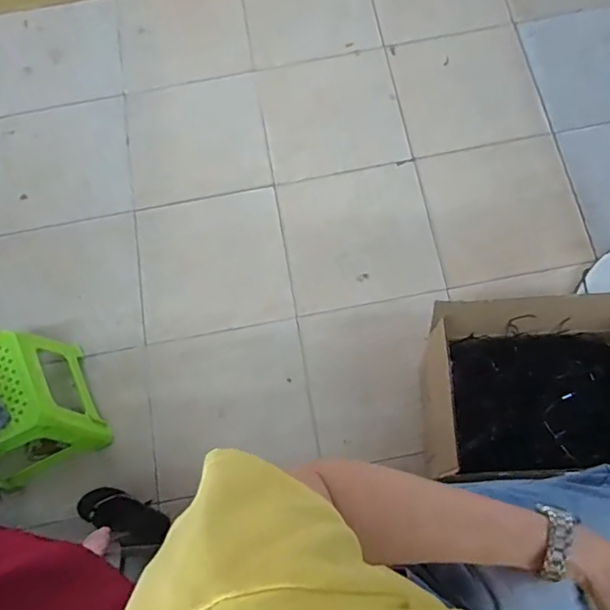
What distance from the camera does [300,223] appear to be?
151.1 cm

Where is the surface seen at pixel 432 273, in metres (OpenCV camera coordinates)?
(0.338, -0.080, 1.435)

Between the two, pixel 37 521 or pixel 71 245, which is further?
pixel 71 245

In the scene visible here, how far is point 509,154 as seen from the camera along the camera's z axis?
1.526 m

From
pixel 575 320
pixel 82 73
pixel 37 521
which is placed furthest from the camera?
pixel 82 73

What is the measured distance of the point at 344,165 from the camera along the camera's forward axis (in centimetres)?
157.5

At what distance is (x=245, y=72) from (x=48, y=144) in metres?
0.613

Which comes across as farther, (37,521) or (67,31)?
(67,31)

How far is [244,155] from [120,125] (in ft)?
1.280

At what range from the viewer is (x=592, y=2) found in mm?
1701

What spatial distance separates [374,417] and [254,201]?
67.8 centimetres

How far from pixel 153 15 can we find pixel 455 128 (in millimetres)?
1005

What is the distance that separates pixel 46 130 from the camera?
1685 mm

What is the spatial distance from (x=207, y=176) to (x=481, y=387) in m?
0.988

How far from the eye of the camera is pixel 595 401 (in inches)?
40.06

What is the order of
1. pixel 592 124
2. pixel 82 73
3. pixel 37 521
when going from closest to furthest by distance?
pixel 37 521 < pixel 592 124 < pixel 82 73

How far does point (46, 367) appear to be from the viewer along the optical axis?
4.155 feet

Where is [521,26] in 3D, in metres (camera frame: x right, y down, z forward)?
(0.649, -0.825, 1.663)

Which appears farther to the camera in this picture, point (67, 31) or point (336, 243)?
point (67, 31)

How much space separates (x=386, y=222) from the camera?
4.883 feet

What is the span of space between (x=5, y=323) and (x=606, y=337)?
143.2cm

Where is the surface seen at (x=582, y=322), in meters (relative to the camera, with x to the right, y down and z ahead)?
(0.549, 0.035, 1.054)

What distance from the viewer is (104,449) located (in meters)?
1.313
